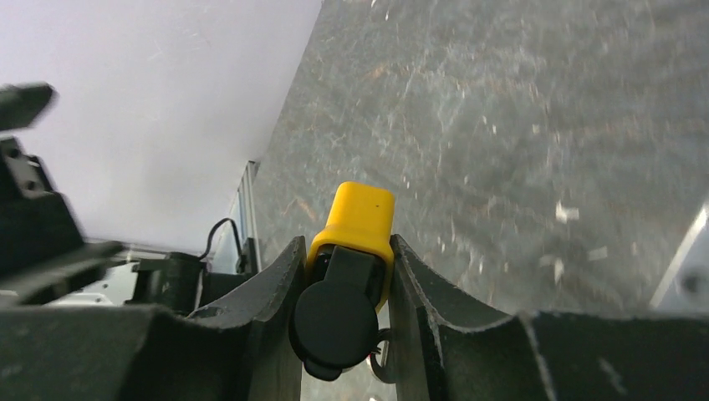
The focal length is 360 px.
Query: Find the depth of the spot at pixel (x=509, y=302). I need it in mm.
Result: 174 mm
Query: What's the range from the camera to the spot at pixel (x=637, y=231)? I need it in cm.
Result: 13.4 cm
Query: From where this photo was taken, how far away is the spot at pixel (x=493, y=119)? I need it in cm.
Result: 20.6 cm
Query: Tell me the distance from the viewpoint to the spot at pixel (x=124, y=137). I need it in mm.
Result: 653 mm
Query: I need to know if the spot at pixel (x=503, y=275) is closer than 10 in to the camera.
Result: yes
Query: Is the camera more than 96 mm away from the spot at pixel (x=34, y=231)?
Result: yes
